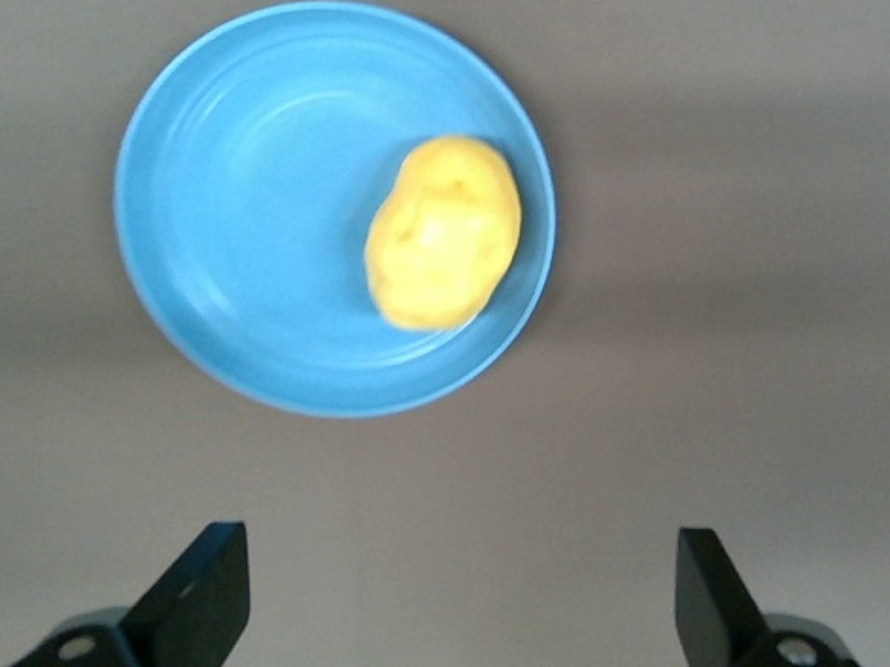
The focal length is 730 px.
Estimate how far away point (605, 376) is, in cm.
40.2
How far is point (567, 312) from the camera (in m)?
0.388
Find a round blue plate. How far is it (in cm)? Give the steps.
Pixel: (267, 146)
Opposite edges: (116, 208), (554, 208)
Apparent size = 554 − 116 = 438 px
Real size ≈ 20.0 cm
Depth = focal length × real size ÷ apparent size = 730 × 20.0 ÷ 438 = 33.3 cm
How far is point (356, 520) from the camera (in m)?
0.421
